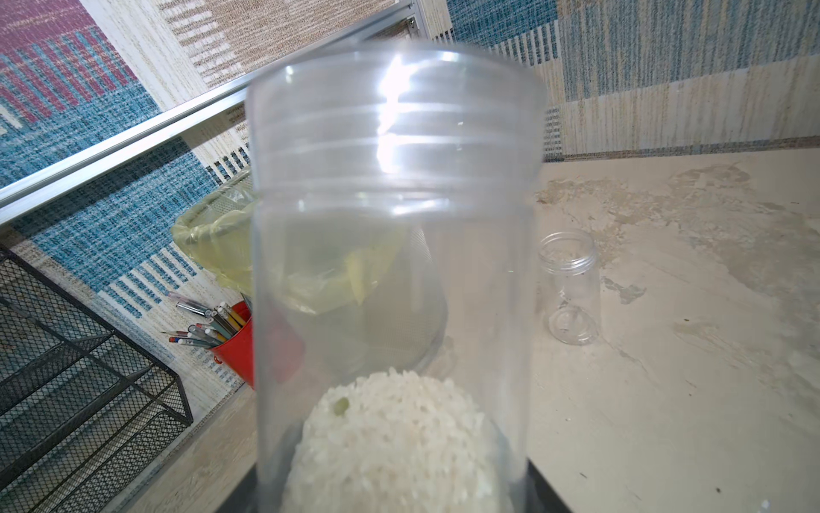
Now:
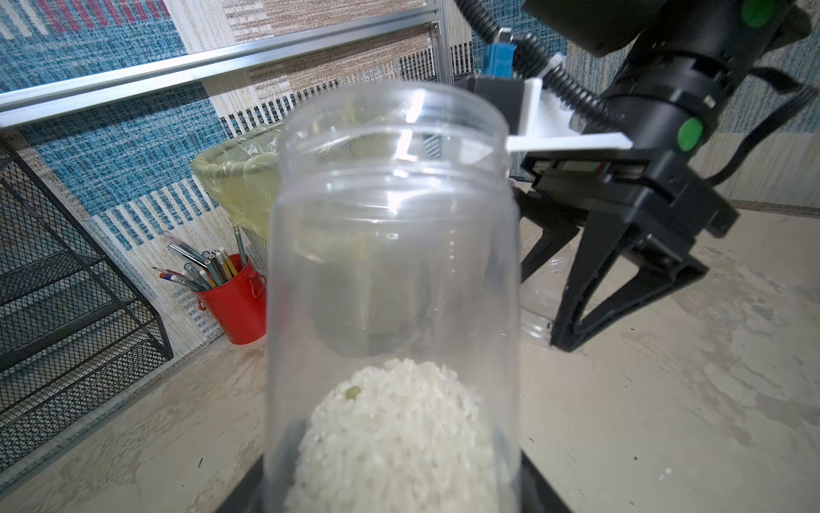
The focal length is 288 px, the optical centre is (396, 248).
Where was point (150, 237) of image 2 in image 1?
[158, 301]
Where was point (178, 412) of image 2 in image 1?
[209, 474]
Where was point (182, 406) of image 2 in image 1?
[211, 468]
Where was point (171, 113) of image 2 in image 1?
[157, 175]
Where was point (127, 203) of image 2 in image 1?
[129, 272]
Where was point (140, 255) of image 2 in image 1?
[151, 320]
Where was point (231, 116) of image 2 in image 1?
[216, 163]
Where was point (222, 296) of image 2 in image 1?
[233, 349]
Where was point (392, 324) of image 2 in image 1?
moved
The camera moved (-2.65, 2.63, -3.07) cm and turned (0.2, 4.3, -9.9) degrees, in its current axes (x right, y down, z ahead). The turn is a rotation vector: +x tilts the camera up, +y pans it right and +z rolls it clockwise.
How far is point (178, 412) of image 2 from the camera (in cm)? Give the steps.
Match in image 1: (209, 474)
Lens distortion: small, but non-square pixels can throw off triangulation
Depth by eye ~ 40.0 cm
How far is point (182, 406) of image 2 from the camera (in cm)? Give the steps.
Match in image 1: (211, 468)
Lens distortion: small, but non-square pixels can throw off triangulation
Depth by eye ~ 40.5 cm
